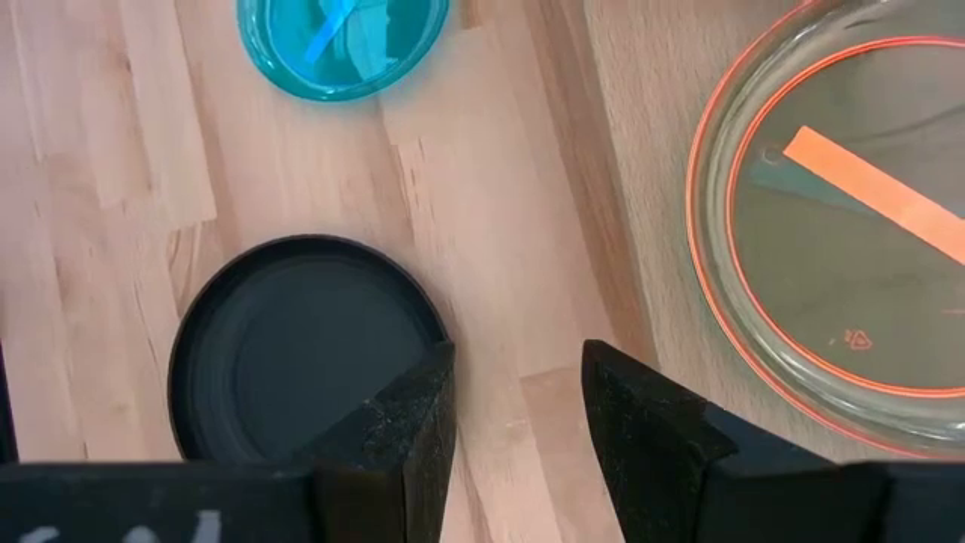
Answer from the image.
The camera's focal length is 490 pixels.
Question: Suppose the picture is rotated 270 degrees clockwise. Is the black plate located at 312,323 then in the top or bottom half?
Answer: bottom

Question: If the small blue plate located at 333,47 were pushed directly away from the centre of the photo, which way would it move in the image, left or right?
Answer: left

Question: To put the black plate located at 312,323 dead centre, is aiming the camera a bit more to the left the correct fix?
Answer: yes

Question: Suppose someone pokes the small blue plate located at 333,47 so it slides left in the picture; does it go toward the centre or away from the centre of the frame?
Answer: away from the centre

